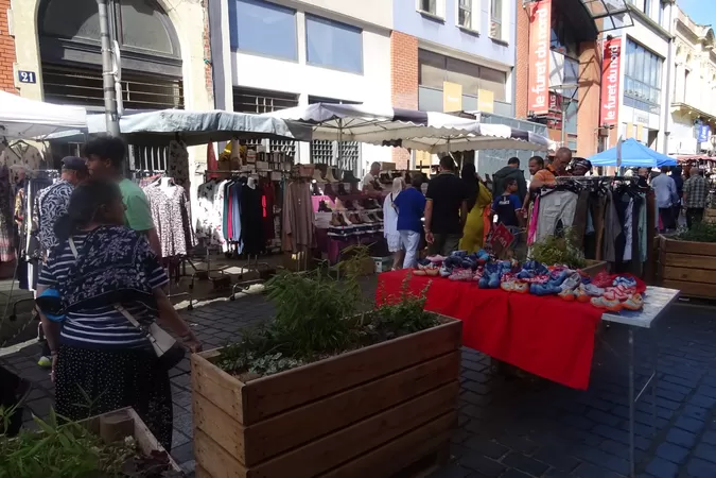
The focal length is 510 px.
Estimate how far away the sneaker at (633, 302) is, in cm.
307.0
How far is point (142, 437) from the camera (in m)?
1.88
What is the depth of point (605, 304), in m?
3.05
